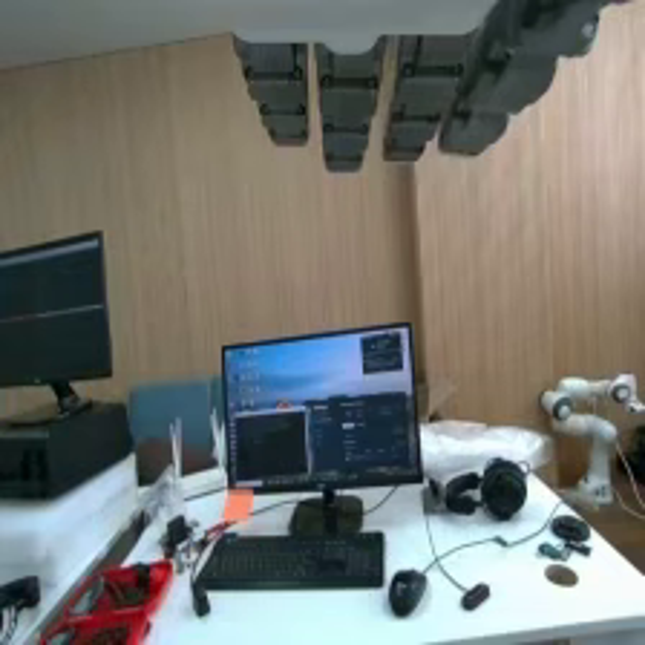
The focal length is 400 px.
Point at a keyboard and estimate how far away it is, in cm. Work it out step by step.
Location: (292, 562)
Opposite edges: (205, 563), (381, 560)
Size in the image = sqrt((381 - 205)^2 + (563 - 560)^2) = 176 px
Actual size: about 43.4 cm
Depth = focal length * actual size / size in the image = 400 * 43.4 / 176 = 98.6 cm
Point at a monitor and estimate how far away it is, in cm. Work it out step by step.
Location: (321, 410)
Opposite edges: (222, 416), (411, 403)
Size in the image = sqrt((411 - 222)^2 + (416 - 403)^2) = 189 px
Actual size: about 53.7 cm
Depth = focal length * actual size / size in the image = 400 * 53.7 / 189 = 113.7 cm
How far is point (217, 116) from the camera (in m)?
2.841
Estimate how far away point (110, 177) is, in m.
2.903
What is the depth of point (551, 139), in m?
2.536
